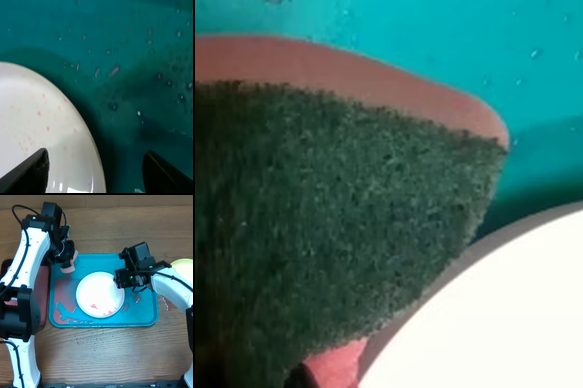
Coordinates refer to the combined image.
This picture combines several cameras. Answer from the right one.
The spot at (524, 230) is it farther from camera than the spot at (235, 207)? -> yep
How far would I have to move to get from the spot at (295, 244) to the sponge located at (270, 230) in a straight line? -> Best guess: 0.004 m.
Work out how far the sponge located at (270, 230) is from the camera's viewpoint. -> Approximately 0.079 m.
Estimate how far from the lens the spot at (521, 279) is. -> Approximately 0.224 m.
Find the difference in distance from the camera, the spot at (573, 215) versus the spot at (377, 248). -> 0.131 m more distance.
